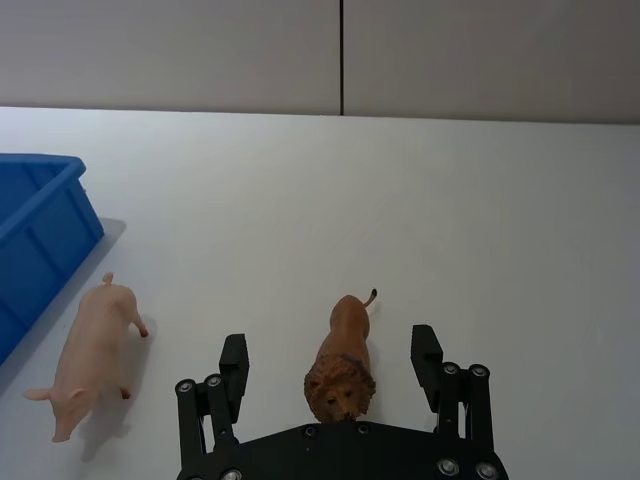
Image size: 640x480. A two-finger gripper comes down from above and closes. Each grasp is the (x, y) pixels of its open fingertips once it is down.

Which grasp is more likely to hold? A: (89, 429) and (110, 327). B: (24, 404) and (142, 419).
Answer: B

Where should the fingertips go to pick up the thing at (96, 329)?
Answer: [[45, 363], [166, 348]]

